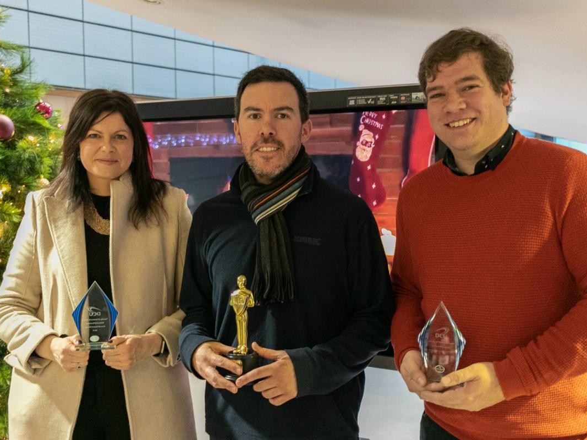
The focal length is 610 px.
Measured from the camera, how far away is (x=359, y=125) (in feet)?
9.96

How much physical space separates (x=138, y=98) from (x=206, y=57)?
4029mm

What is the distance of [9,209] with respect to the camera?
124 inches

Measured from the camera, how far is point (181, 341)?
2.01 m

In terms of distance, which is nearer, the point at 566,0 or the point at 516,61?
the point at 566,0

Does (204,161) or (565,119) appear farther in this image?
(565,119)

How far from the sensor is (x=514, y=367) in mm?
1548

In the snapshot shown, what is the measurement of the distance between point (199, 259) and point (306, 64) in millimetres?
3687

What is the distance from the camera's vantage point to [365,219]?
198 centimetres

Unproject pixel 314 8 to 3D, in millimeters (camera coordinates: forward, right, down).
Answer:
(3606, 123, -1244)

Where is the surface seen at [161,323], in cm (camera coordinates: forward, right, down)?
(217, -47, 37)

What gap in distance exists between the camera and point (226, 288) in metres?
2.01

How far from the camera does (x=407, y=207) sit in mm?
1959

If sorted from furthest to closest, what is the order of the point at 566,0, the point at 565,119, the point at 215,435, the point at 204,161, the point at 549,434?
the point at 565,119, the point at 204,161, the point at 566,0, the point at 215,435, the point at 549,434

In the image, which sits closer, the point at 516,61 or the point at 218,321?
the point at 218,321

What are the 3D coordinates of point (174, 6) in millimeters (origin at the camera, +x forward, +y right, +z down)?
(4064, -791, -1418)

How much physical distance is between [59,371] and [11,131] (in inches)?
61.8

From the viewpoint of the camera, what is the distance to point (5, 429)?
10.6 feet

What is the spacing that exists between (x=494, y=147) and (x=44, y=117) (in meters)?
2.65

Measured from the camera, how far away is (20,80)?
11.4ft

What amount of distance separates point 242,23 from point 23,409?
9.71 feet

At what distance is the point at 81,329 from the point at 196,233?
496 mm

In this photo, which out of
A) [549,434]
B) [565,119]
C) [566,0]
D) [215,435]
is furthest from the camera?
[565,119]
